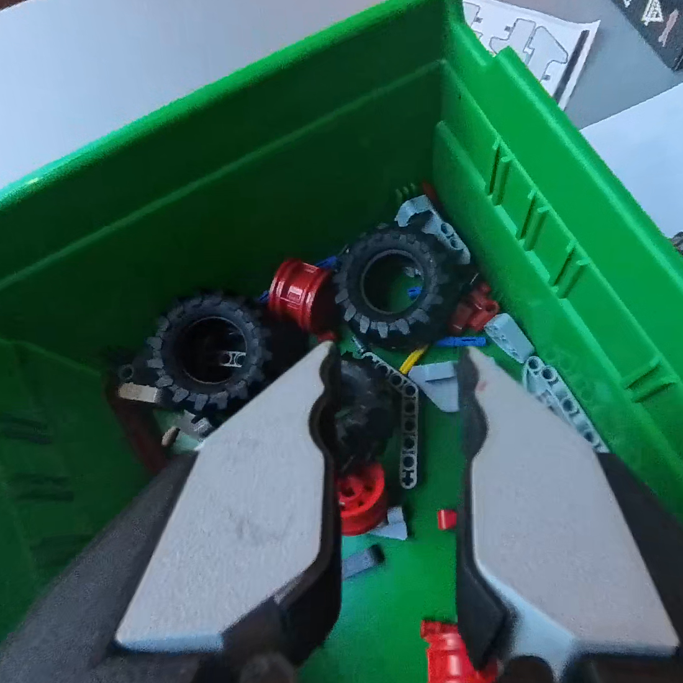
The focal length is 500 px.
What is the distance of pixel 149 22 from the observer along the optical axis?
0.34 meters

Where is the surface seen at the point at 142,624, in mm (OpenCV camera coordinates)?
(-25, 37, 65)

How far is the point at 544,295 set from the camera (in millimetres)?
191

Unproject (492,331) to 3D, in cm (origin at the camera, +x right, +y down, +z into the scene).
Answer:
(7.1, -0.3, 22.5)

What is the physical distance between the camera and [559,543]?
0.07 meters

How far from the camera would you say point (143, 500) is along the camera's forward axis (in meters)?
0.09

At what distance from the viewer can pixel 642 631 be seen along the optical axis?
56 mm

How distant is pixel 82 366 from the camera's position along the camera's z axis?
0.790 ft

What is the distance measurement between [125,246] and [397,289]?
117 millimetres

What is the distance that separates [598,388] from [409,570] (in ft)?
0.36

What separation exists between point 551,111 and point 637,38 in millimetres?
190

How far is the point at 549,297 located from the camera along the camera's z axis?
7.42 inches

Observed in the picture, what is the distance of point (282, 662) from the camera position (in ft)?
0.19

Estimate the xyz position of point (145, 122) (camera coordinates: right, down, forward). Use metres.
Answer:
(-0.059, -0.066, 0.174)

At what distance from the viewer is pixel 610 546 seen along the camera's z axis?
0.07m
